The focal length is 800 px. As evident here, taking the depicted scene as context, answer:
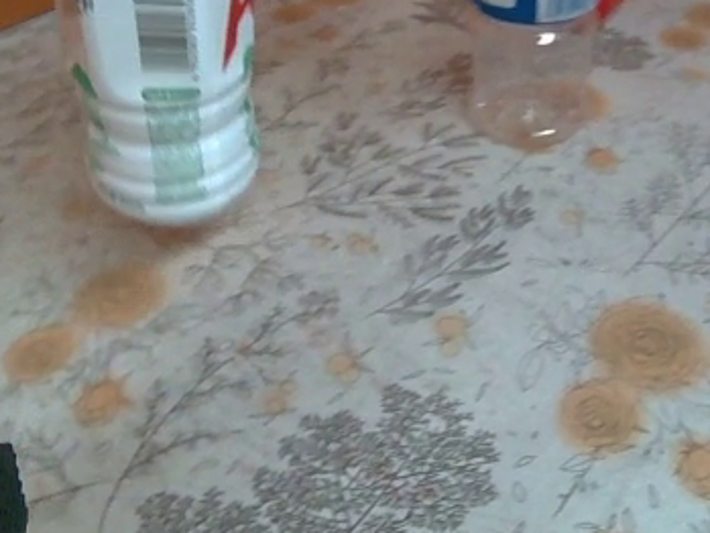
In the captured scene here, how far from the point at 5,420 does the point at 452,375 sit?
169 millimetres

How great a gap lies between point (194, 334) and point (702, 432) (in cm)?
19.8

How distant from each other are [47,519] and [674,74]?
389 mm

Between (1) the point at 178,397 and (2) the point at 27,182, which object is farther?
(2) the point at 27,182

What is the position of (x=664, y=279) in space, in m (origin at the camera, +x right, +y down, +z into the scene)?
(0.133, 0.006, 0.337)

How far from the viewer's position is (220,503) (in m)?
0.277

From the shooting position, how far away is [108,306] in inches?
13.54

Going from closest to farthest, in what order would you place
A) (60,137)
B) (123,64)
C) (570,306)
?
1. (123,64)
2. (570,306)
3. (60,137)

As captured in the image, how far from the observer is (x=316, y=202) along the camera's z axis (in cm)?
38.5

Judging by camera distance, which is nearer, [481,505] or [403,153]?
[481,505]

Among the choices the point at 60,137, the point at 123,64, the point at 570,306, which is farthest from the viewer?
the point at 60,137

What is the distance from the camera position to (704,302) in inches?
12.85

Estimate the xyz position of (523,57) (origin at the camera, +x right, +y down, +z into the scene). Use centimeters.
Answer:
(8.1, -10.0, 37.2)

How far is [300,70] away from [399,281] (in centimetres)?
18.5

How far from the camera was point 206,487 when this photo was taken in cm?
28.1

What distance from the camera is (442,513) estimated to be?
10.60 inches

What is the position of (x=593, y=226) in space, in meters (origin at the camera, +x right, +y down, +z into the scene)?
(0.110, -0.018, 0.362)

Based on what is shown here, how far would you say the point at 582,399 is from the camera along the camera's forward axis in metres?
0.297

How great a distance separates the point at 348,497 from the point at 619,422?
0.101 metres

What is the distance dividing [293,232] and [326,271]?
0.098 feet

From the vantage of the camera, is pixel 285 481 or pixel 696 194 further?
pixel 696 194

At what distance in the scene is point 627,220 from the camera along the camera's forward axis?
36.4 cm

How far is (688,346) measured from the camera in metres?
0.311
